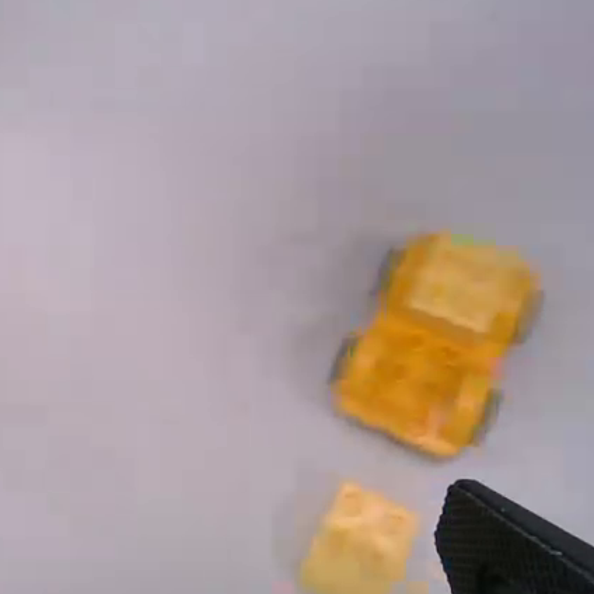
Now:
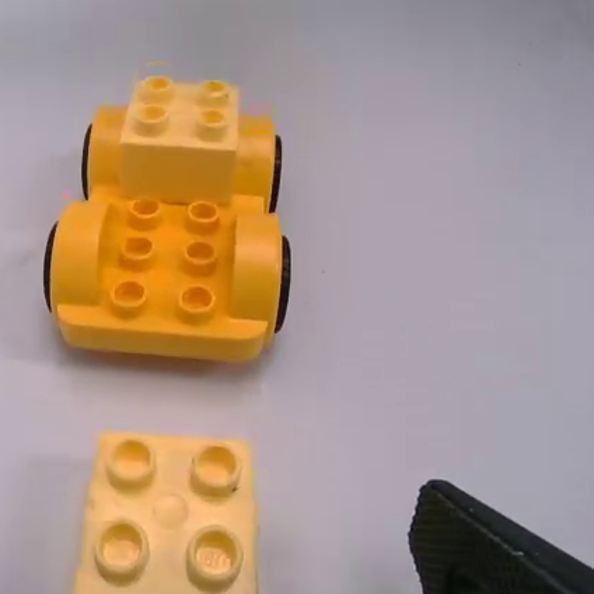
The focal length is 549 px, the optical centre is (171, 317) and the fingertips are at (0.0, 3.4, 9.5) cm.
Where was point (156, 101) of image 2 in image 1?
[441, 273]
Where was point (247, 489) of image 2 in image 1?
[406, 538]
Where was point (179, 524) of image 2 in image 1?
[366, 541]
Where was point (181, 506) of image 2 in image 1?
[369, 533]
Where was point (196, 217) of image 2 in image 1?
[444, 357]
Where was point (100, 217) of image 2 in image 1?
[379, 349]
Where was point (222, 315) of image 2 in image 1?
[432, 434]
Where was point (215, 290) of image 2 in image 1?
[434, 416]
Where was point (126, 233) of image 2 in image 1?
[394, 358]
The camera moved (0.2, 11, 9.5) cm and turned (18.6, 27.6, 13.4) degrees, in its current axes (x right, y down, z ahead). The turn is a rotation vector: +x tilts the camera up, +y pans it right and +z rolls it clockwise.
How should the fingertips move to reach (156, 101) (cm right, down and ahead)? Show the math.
Same point in image 1: (441, 273)
Lens distortion: small
Without the rotation = (441, 273) rotated by (-18.6, -27.6, -13.4) degrees = (164, 424)
Parallax in y = 424 - 101 = 323 px
Pixels from centre = 424 - 317 = 107 px
Depth = (focal length · move down - pixels from centre · move ahead) / parallax = (549 · 11 - 107 · 9.5) / 323 = (6039 - 1016.5) / 323 = 5022.5 / 323 = 15.5 cm
Right of the camera = (x - centre x) · depth / focal length = (156 - 171) · 15.5 / 549 = -0.4 cm
Down from the camera = (y - centre y) · depth / focal length = (101 - 317) · 15.5 / 549 = -6.1 cm
From the fingertips = (right, down, depth) - fingertips = (-0.4, -6.1, 15.5) - (0.0, 3.4, 9.5) = (-0.4, -9.5, 6.0) cm
Would the fingertips close on that exact spot? no
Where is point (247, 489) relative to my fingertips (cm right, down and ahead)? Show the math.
Same point in image 1: (406, 538)
Lens distortion: small
Without the rotation = (406, 538) rotated by (-18.6, -27.6, -13.4) degrees = (213, 705)
Parallax in y = 705 - 489 = 216 px
Pixels from centre = 705 - 317 = 388 px
Depth = (focal length · move down - pixels from centre · move ahead) / parallax = (549 · 11 - 388 · 9.5) / 216 = (6039 - 3686) / 216 = 2353 / 216 = 10.9 cm
Right of the camera = (x - centre x) · depth / focal length = (247 - 171) · 10.9 / 549 = 1.5 cm
Down from the camera = (y - centre y) · depth / focal length = (489 - 317) · 10.9 / 549 = 3.4 cm
From the fingertips = (right, down, depth) - fingertips = (1.5, 3.4, 10.9) - (0.0, 3.4, 9.5) = (1.5, 0.0, 1.4) cm
Would the fingertips close on that exact spot? maybe
